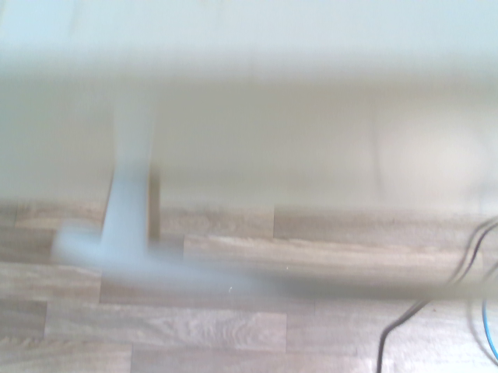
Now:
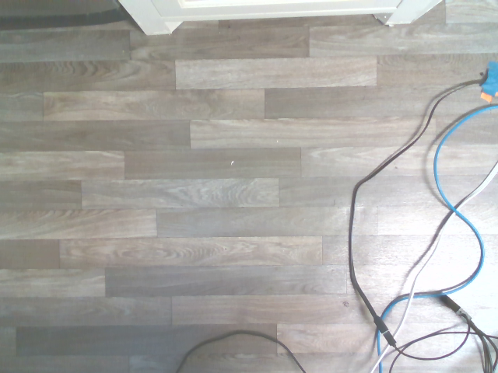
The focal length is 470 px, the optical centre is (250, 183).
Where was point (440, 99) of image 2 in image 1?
[488, 229]
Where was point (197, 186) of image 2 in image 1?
[185, 318]
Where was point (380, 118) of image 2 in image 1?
[414, 248]
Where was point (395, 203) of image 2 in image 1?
[434, 358]
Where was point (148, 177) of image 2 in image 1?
[127, 302]
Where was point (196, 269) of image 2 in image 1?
out of view
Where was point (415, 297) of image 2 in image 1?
out of view
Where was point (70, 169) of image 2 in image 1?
[36, 287]
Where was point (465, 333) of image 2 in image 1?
out of view
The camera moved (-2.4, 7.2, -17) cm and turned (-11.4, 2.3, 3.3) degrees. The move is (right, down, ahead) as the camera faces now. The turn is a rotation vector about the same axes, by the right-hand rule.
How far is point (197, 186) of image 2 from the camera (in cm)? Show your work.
In image 1: (185, 318)
Lens distortion: small
Without the rotation = (185, 318) rotated by (11.4, -2.3, -3.3) degrees = (173, 225)
Shift in y = 225 − 186 = 39 px
Pixels from centre = 225 − 183 = 42 px
Depth = (focal length × move down − pixels from centre × move ahead) ÷ shift = (470 × 7.2 − 42 × (-17)) ÷ 39 = (3384 − (-714)) ÷ 39 = 4098 ÷ 39 = 105.1 cm
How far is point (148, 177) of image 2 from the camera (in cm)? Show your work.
In image 1: (127, 302)
Lens distortion: small
Without the rotation = (127, 302) rotated by (11.4, -2.3, -3.3) degrees = (115, 214)
Shift in y = 214 − 177 = 37 px
Pixels from centre = 214 − 183 = 31 px
Depth = (focal length × move down − pixels from centre × move ahead) ÷ shift = (470 × 7.2 − 31 × (-17)) ÷ 37 = (3384 − (-527)) ÷ 37 = 3911 ÷ 37 = 105.7 cm
